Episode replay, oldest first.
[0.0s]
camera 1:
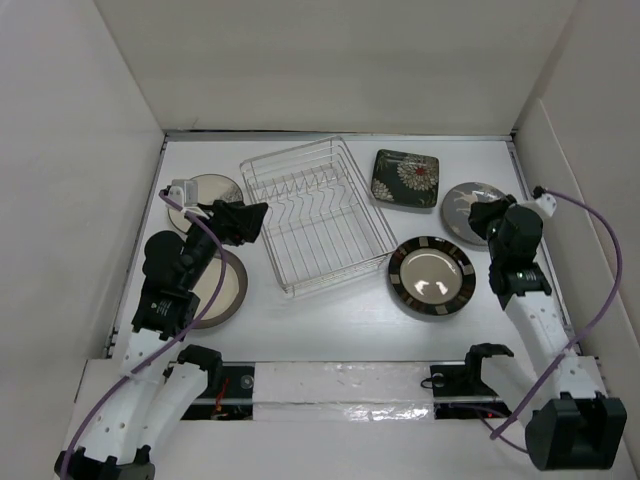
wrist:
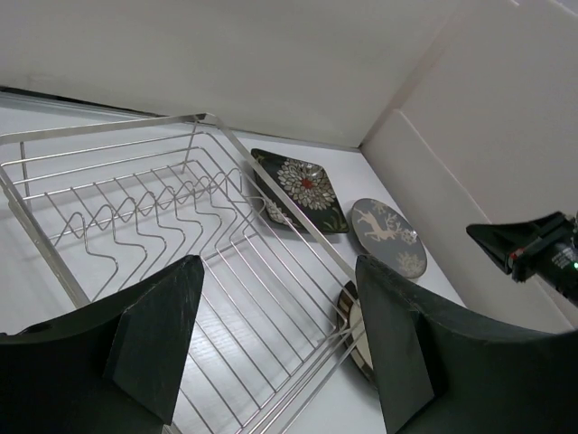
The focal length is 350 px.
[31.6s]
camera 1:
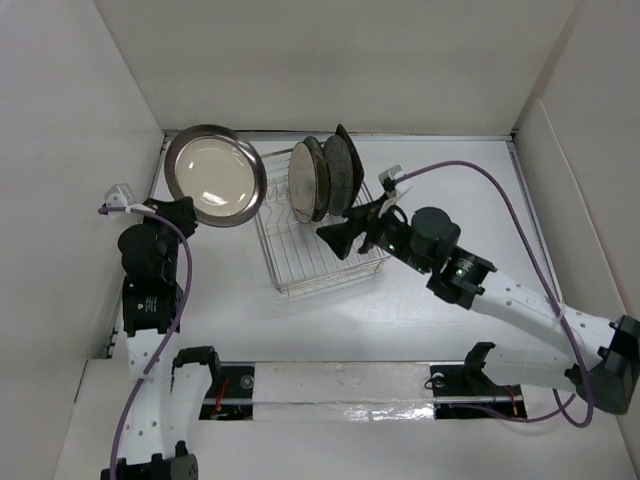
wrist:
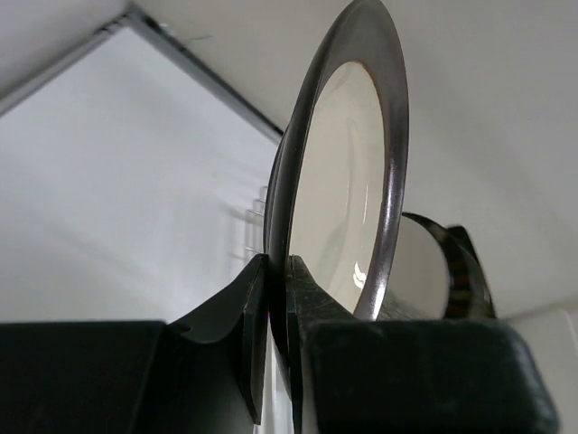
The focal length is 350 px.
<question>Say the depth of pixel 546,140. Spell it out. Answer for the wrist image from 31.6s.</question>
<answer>Sixty centimetres.</answer>
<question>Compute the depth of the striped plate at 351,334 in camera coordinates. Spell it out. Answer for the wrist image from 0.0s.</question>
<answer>Fifty-six centimetres.</answer>
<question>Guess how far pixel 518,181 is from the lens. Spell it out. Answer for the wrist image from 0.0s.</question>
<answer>Seventy-five centimetres.</answer>
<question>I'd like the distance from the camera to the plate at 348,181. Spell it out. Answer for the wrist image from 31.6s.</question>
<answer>Twenty-three centimetres.</answer>
